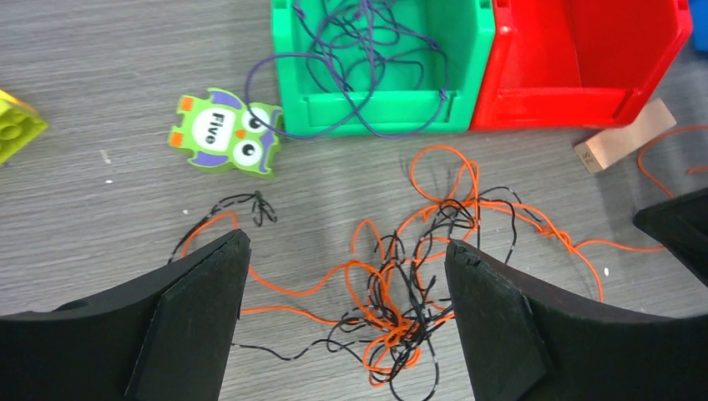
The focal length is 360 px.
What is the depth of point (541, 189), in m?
0.270
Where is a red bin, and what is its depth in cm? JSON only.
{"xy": [584, 54], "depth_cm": 27.9}
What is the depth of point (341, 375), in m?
0.238
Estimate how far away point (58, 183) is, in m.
0.240
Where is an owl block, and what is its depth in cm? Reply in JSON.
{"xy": [222, 137], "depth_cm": 23.6}
